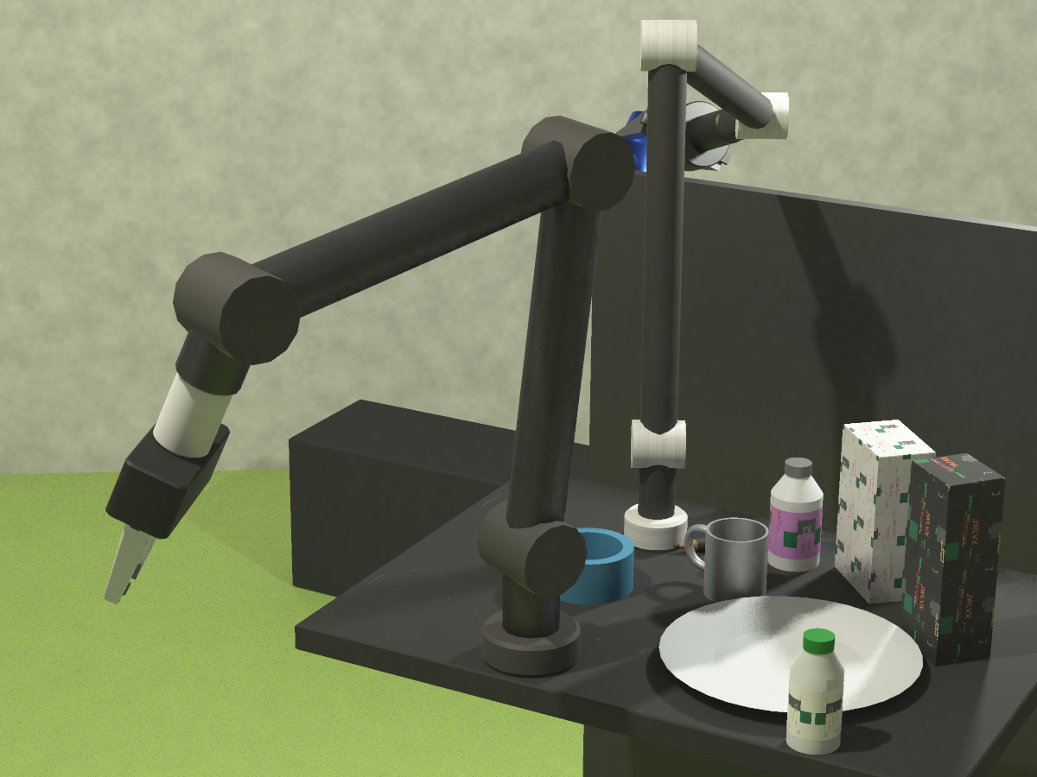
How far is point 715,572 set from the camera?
2509mm

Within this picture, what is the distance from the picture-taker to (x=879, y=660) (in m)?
2.372

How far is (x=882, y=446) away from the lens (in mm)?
2488

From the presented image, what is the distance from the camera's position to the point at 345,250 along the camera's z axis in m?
2.017

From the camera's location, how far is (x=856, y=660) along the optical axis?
238.2 centimetres

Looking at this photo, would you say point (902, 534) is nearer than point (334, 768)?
Yes

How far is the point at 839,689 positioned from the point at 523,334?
299.0 centimetres

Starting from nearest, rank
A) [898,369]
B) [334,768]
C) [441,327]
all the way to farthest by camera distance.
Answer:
[898,369] → [334,768] → [441,327]

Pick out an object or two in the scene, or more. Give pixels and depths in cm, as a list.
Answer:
- plate (769,638): 242.8 cm
- bottle (795,519): 257.6 cm

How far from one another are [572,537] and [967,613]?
0.416 m

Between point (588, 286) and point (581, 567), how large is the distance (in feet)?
0.959

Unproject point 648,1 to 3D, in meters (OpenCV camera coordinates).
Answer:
(0.275, -0.820, 4.903)

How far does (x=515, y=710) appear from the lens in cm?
412.7

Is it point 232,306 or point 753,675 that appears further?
point 753,675

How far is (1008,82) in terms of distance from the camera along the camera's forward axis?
5015 millimetres

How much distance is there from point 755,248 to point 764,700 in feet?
2.476

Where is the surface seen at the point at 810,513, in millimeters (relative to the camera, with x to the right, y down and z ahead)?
(324, 139, 2577)

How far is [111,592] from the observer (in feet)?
6.726
